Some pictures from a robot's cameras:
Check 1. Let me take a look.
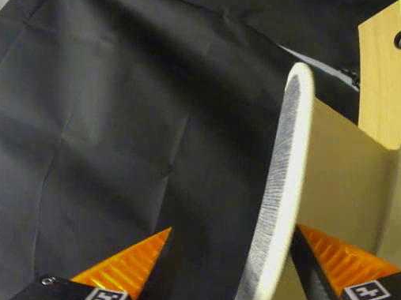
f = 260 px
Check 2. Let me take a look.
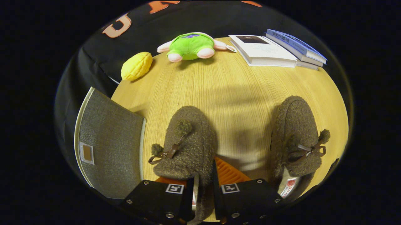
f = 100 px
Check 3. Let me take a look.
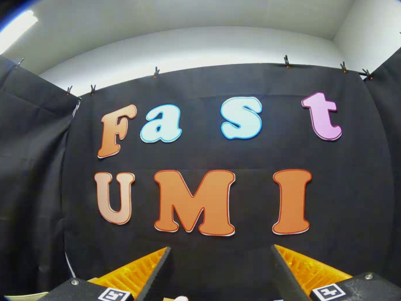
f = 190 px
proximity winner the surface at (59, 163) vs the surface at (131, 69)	The surface at (59, 163).
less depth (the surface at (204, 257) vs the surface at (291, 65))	The surface at (204, 257).
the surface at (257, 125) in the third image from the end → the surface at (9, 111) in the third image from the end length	81.7 centimetres.
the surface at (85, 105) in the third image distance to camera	118.7 centimetres.
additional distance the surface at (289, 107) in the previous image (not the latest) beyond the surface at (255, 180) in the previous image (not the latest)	4.2 centimetres.
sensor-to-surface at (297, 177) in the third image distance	65.2 centimetres.
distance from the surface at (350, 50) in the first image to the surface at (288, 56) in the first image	24.9 centimetres.
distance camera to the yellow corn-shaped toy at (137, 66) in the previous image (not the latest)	29.9 centimetres.
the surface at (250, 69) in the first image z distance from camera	80.8 centimetres.
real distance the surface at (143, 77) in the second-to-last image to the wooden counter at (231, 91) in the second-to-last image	38.4 centimetres.
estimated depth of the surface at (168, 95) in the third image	97.0 centimetres.
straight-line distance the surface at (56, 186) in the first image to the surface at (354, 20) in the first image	108.8 centimetres.
